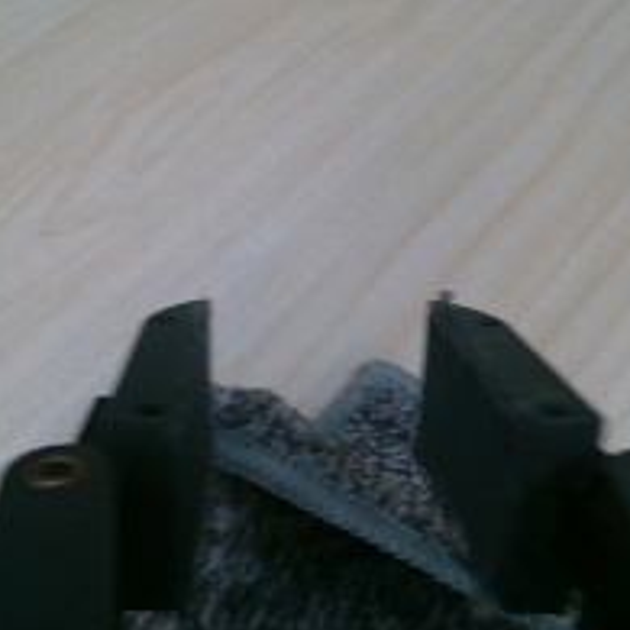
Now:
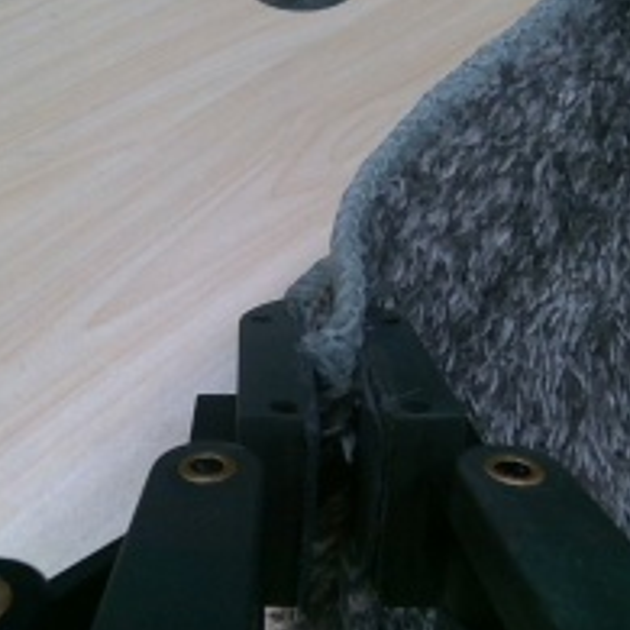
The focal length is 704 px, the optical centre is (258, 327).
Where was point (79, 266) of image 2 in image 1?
out of view
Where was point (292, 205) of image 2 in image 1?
[70, 246]
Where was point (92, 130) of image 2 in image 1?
out of view
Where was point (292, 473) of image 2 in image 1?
on the gripper
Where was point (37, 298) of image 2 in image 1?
out of view
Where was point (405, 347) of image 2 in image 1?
on the gripper
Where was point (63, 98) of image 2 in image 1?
out of view
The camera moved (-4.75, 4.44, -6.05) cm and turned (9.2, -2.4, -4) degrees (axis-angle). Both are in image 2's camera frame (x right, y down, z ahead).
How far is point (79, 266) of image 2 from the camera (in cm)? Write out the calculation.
In image 1: out of view, so can't triangulate
Depth by eye ≈ 21.5 cm
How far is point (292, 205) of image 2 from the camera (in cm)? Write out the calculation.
In image 1: (70, 246)
Lens distortion: small
Corrected for the turn = (70, 246) rotated by (-9.2, 2.4, 4) degrees = (105, 348)
Shift in x = 105 - 292 = -187 px
Pixels from centre = 105 - 258 = -153 px
Depth = (focal length × move right - pixels from centre × move ahead) / shift = (704 × (-4.75) - (-153) × (-6.05)) / (-187) = (-3344 - 925.65) / (-187) = -4269.65 / (-187) = 22.8 cm
